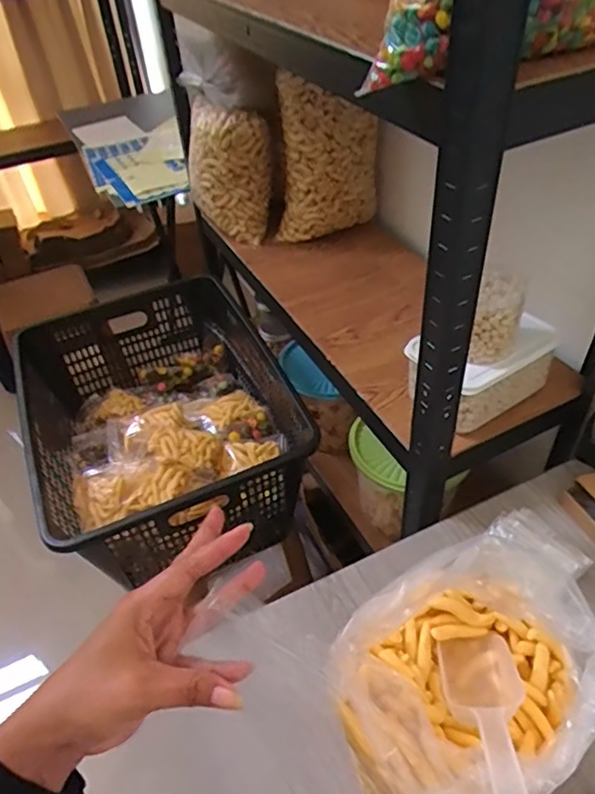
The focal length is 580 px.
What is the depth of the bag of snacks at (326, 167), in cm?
112.4
